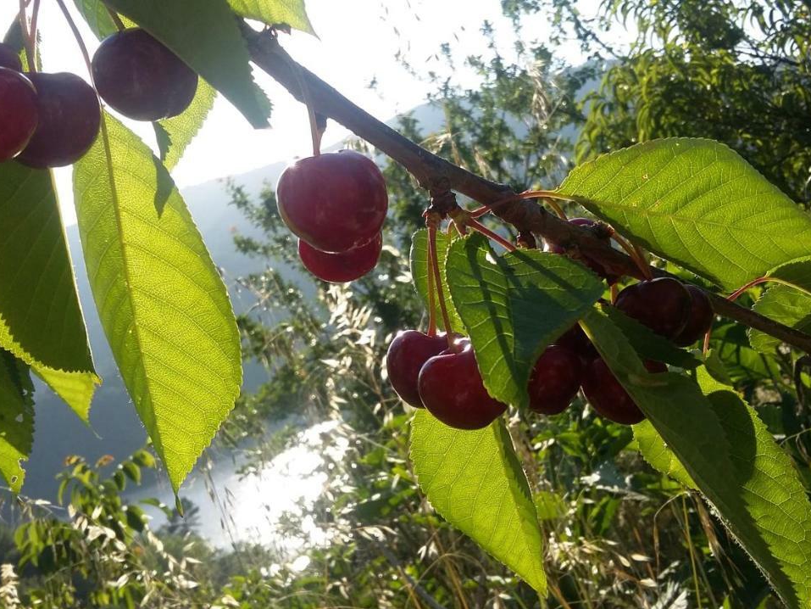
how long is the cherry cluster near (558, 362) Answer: Around 2.6 in long.
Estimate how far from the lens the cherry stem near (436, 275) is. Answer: Its depth is about 9.3 in.
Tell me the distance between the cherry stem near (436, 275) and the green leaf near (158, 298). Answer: About 2.3 in apart.
